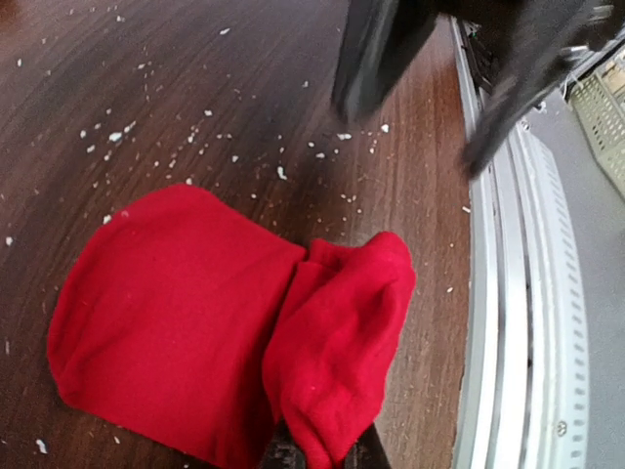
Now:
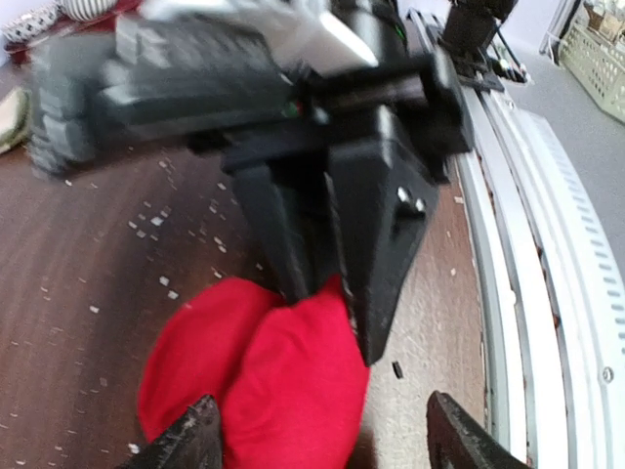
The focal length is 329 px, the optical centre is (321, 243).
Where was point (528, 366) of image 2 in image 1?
[498, 407]
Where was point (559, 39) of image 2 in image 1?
[577, 80]
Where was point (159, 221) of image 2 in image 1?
[121, 139]
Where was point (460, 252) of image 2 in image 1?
[459, 269]
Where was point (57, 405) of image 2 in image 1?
out of view
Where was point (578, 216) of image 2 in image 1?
[564, 260]
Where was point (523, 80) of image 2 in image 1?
[539, 107]
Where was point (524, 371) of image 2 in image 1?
[495, 409]
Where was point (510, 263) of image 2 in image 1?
[501, 293]
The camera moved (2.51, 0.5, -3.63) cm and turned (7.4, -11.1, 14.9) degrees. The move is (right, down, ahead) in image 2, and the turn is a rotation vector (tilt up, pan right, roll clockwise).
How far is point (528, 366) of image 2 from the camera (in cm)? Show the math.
Match in image 1: (498, 407)
Lens distortion: too large to triangulate
Estimated depth ≈ 14.1 cm
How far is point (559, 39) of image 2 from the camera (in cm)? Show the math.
Match in image 1: (577, 80)
Lens distortion: too large to triangulate
Estimated depth ≈ 43.4 cm
